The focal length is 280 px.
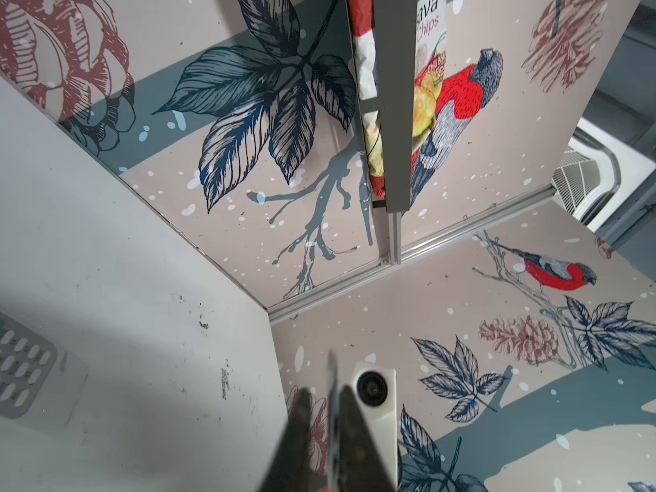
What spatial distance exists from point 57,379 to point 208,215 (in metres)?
0.363

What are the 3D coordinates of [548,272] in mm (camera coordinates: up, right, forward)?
(-66, 589, 750)

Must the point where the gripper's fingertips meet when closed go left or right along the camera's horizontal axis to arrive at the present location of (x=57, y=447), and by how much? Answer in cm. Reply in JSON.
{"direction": "left", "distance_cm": 19.4}

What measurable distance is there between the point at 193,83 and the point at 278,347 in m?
0.678

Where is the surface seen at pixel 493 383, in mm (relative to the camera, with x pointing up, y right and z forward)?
(-301, 387, 662)

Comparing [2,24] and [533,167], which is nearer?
[2,24]

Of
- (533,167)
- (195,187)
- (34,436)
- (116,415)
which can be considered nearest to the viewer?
(34,436)

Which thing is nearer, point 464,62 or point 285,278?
point 464,62

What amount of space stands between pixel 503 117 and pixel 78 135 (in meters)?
0.771

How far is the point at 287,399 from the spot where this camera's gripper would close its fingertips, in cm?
75.1

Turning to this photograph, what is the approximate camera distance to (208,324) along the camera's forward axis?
46.5 cm

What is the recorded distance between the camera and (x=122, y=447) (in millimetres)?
246

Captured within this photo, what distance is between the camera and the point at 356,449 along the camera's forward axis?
0.068 meters

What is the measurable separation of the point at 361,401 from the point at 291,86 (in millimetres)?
403

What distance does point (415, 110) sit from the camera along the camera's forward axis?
35.5 cm

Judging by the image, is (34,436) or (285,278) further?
(285,278)

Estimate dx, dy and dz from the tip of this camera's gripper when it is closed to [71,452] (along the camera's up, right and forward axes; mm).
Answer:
(-96, -191, 113)

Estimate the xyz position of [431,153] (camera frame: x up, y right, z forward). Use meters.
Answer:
(0.194, 0.231, 0.620)

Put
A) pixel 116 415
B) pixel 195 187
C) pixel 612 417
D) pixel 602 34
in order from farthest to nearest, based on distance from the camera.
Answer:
1. pixel 612 417
2. pixel 602 34
3. pixel 195 187
4. pixel 116 415

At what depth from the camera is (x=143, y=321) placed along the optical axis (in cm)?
32.6

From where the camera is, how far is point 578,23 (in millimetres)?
504

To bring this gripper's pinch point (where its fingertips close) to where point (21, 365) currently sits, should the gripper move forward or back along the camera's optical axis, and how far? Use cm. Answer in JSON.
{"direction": "forward", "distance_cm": 8.8}

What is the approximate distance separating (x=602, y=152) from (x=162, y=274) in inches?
99.00

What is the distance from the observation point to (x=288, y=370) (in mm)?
794

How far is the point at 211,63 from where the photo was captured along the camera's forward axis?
35.7 cm

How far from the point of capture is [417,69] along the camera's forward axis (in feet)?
1.093

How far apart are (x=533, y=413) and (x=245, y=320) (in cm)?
66.2
